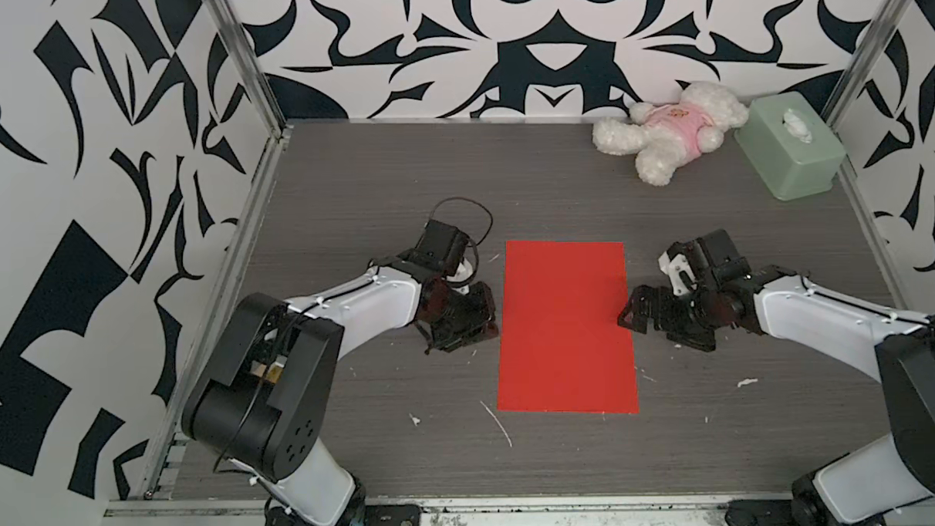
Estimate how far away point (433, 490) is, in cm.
79.2
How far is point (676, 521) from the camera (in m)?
0.768
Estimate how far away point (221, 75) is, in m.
1.070
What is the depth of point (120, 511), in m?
0.779
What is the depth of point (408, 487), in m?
0.801
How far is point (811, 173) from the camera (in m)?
1.073
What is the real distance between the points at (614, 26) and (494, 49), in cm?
23.2
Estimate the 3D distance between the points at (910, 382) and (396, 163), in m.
0.968
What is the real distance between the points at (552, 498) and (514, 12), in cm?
78.8
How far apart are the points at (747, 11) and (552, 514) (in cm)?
89.1
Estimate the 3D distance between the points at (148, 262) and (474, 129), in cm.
63.0
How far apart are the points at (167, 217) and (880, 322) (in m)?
0.964
